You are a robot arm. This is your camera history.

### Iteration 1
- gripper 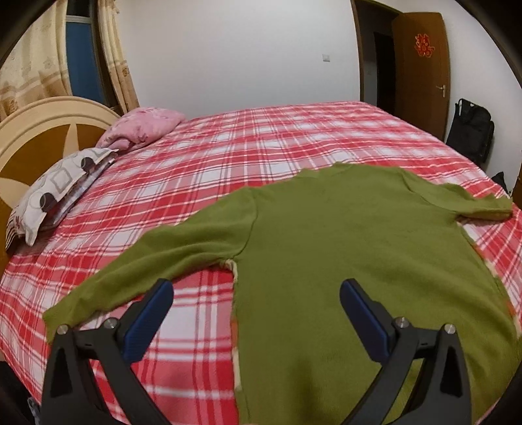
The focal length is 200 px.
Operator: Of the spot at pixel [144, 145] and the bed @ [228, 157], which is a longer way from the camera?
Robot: the spot at pixel [144, 145]
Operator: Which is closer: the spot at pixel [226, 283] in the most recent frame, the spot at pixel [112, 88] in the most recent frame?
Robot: the spot at pixel [226, 283] in the most recent frame
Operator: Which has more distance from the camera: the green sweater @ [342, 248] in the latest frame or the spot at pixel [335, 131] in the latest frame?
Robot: the spot at pixel [335, 131] in the latest frame

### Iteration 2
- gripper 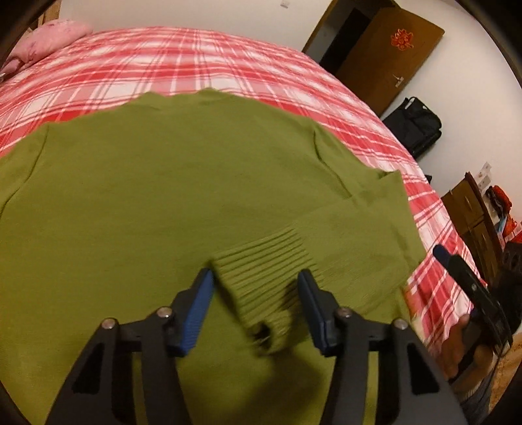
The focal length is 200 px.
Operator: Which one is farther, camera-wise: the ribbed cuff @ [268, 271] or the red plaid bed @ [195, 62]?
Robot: the red plaid bed
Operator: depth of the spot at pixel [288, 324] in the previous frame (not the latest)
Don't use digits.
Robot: eighteen centimetres
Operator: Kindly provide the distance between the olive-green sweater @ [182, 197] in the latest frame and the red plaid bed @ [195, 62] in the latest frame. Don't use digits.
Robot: thirty-six centimetres
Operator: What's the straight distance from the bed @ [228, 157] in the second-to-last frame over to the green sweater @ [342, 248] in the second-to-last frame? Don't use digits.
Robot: thirty-nine centimetres
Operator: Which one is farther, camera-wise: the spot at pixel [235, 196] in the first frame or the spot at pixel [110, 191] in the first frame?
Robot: the spot at pixel [110, 191] in the first frame
